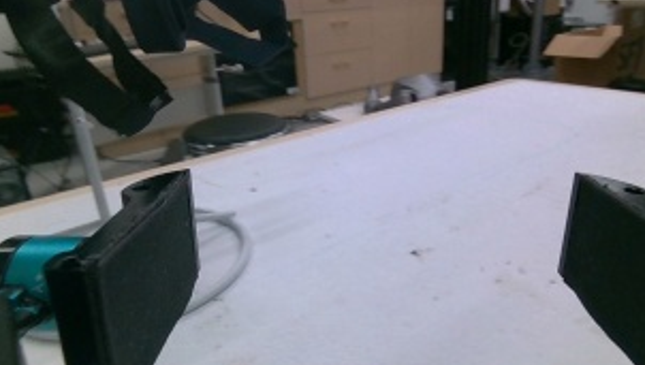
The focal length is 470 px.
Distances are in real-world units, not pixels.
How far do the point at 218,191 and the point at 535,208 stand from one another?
0.239 metres

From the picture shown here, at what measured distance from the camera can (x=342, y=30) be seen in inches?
121.14

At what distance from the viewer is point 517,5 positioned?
3.481m

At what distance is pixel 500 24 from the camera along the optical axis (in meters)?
3.610

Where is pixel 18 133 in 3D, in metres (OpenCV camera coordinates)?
(-1.554, -0.252, 2.390)

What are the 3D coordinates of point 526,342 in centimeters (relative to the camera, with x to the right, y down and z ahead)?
(8.9, 7.0, 20.1)

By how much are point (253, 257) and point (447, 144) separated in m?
0.248

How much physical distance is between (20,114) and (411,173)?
2.567 meters

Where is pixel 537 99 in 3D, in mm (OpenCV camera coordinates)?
(277, -107, 587)

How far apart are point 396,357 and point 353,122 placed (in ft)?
1.213

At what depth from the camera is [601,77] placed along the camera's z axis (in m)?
2.066

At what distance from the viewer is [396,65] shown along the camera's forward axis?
341.5 centimetres

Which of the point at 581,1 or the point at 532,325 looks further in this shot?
the point at 581,1

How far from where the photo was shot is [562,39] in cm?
215.4

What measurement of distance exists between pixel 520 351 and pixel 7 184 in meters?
1.612

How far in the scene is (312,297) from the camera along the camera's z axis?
24.1 centimetres

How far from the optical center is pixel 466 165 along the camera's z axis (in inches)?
15.56

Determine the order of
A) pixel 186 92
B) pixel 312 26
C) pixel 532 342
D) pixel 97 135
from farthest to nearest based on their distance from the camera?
pixel 312 26 → pixel 186 92 → pixel 97 135 → pixel 532 342

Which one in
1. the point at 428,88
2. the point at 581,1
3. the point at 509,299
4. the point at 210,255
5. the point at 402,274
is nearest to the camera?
the point at 509,299

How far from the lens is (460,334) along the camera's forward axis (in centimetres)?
20.8

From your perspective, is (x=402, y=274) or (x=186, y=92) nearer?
(x=402, y=274)

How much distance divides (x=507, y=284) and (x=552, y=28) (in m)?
3.911

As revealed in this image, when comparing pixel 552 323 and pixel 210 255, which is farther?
pixel 210 255
